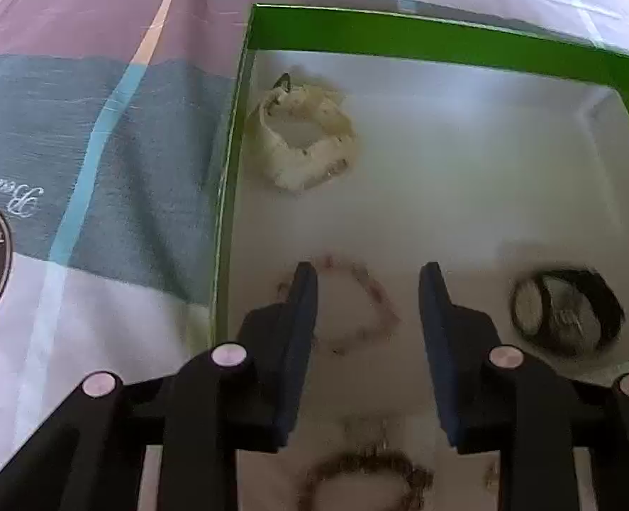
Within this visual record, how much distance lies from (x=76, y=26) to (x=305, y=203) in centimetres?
25.2

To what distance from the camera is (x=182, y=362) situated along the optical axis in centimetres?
21.4

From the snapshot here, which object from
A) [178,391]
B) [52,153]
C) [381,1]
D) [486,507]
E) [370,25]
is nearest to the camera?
[178,391]

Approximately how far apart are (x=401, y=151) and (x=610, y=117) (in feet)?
0.595

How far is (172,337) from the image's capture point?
0.219 meters

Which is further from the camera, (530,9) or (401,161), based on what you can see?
(530,9)

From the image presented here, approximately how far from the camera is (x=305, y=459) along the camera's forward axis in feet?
0.664

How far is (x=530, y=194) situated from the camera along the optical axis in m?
0.263

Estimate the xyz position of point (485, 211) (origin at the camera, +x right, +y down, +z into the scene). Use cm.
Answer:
(10.6, -2.5, 25.7)

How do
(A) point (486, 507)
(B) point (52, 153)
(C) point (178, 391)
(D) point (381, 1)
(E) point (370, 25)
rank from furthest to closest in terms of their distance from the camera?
(D) point (381, 1), (B) point (52, 153), (E) point (370, 25), (A) point (486, 507), (C) point (178, 391)

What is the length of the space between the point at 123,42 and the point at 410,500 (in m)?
0.357

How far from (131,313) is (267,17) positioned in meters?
0.180

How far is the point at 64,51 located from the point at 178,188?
17.0 cm

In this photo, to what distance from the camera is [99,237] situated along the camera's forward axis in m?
0.233

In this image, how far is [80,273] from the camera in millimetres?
225

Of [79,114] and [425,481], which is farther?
[79,114]

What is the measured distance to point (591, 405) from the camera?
67mm

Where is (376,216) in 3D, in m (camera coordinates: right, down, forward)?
(0.036, -0.023, 0.251)

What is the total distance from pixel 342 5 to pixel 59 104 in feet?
0.787

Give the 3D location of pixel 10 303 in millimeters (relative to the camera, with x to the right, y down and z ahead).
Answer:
(-180, 39, 214)

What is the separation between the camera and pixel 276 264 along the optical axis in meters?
0.237

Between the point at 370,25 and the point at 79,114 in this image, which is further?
the point at 79,114

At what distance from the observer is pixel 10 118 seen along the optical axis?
255 millimetres
